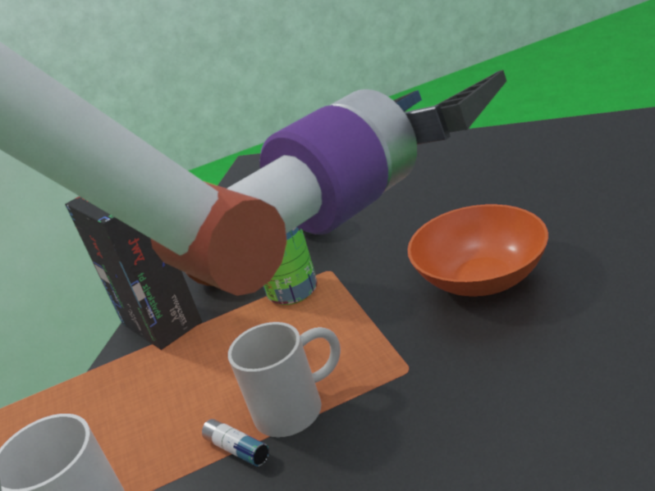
Input: How far from the camera would you say the battery near (235, 442) is? Tell me briefly.
Output: About 68.9 cm from the camera.
Input: Can you tell if the mug near (284, 383) is more than 100 cm away from the camera?
Output: no
Input: how far away is the bowl near (478, 248) from the point at (61, 457)
Tell me briefly.
Output: ~49.7 cm
